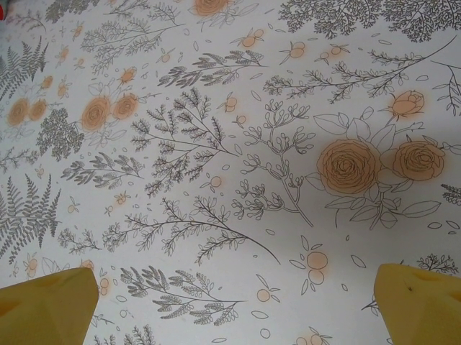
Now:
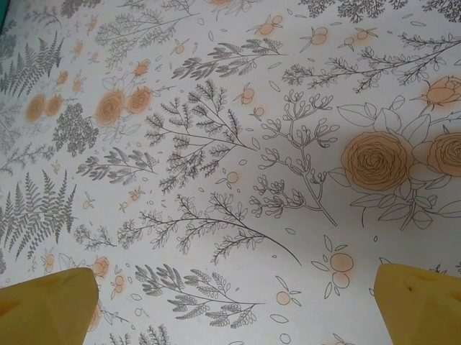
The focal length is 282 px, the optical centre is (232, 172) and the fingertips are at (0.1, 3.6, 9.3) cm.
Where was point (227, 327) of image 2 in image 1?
[210, 324]
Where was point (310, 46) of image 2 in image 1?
[288, 59]
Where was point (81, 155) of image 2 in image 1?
[65, 160]
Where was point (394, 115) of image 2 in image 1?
[364, 124]
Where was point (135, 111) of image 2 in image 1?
[121, 116]
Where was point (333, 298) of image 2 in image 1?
[309, 294]
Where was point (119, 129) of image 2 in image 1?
[105, 134]
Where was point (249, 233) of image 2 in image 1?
[232, 234]
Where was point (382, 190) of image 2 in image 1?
[353, 193]
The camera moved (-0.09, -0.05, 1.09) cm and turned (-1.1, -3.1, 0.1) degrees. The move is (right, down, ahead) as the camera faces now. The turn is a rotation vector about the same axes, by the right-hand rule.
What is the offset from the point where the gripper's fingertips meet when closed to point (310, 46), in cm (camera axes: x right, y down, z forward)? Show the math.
In image 1: (288, 59)
Lens distortion: small
With the camera's turn undone = (288, 59) rotated by (1.1, 3.1, -0.1) degrees = (304, 51)
Parallax in x = 304 - 310 = -6 px, too small to triangulate
Estimated depth ≈ 21.2 cm
Right of the camera = (x - centre x) · depth / focal length = (310 - 232) · 21.2 / 282 = 5.9 cm
Down from the camera = (y - centre y) · depth / focal length = (46 - 172) · 21.2 / 282 = -9.5 cm
From the fingertips = (right, down, depth) - fingertips = (5.9, -9.5, 21.2) - (0.1, 3.6, 9.3) = (5.8, -13.1, 11.9) cm
Would the fingertips close on that exact spot? no
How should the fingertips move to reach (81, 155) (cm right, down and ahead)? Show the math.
In image 1: (65, 160)
Lens distortion: small
With the camera's turn undone = (65, 160) rotated by (1.1, 3.1, -0.1) degrees = (85, 155)
Parallax in x = 85 - 81 = 4 px, too small to triangulate
Estimated depth ≈ 29.9 cm
Right of the camera ≈ -16.2 cm
Down from the camera ≈ -1.8 cm
From the fingertips = (right, down, depth) - fingertips = (-16.2, -1.8, 29.9) - (0.1, 3.6, 9.3) = (-16.3, -5.4, 20.6) cm
Would the fingertips close on that exact spot? no
